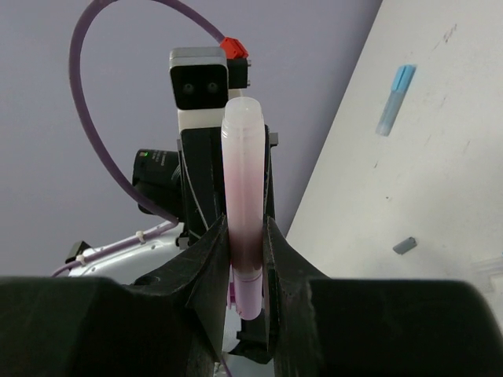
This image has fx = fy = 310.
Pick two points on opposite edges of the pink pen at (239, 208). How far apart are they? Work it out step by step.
Actual size ≈ 1.4 cm
Edge pixels: (226, 208), (262, 208)
Apparent size = 262 − 226 = 36 px
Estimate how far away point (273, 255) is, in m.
0.097
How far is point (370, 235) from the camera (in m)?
0.498
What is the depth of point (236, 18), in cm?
65.1
